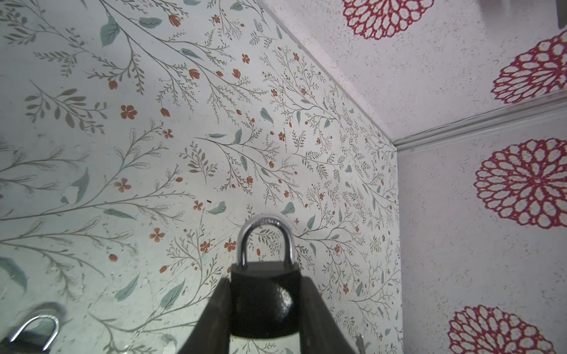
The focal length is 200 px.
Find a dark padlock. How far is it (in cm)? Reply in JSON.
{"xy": [264, 283], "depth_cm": 8.3}
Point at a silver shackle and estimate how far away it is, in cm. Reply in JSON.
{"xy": [264, 219], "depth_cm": 9.2}
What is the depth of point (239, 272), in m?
0.087
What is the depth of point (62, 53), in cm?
20.3
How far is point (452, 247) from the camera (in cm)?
53.7
